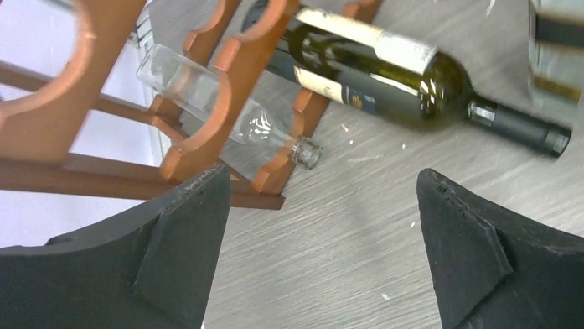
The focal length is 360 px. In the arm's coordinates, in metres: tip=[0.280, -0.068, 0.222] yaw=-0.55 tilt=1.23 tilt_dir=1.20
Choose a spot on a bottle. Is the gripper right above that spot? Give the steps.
Bottle: pixel (376, 70)
Going straight down, the gripper lands at: (426, 213)
Offset right in the picture ≈ -0.014 m
Offset up in the picture ≈ 0.107 m
Picture right, in the arm's axes = (cos(yaw), sin(yaw)) = (cos(-0.55), sin(-0.55)) = (0.853, -0.523)
Picture up, in the arm's axes = (-sin(yaw), cos(yaw)) = (0.523, 0.853)
Move = offset right × picture right + offset up × picture up = -0.014 × (0.853, -0.523) + 0.107 × (0.523, 0.853) = (0.044, 0.099) m
New position = tip + move = (0.280, -0.068) + (0.044, 0.099) = (0.324, 0.031) m
Length of the move = √(0.044² + 0.099²) = 0.108 m
Lined up (within 0.02 m)? 0.108 ≥ 0.02, so no
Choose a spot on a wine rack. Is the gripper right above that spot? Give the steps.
Wine rack: pixel (28, 127)
Going straight down, the gripper lands at: (426, 213)
Offset right in the picture ≈ -0.148 m
Offset up in the picture ≈ 0.029 m
Picture right, in the arm's axes = (cos(yaw), sin(yaw)) = (cos(-0.55), sin(-0.55)) = (0.853, -0.523)
Picture up, in the arm's axes = (-sin(yaw), cos(yaw)) = (0.523, 0.853)
Move = offset right × picture right + offset up × picture up = -0.148 × (0.853, -0.523) + 0.029 × (0.523, 0.853) = (-0.111, 0.102) m
New position = tip + move = (0.280, -0.068) + (-0.111, 0.102) = (0.169, 0.034) m
Length of the move = √((-0.111)² + 0.102²) = 0.151 m
Lined up (within 0.02 m)? 0.151 ≥ 0.02, so no
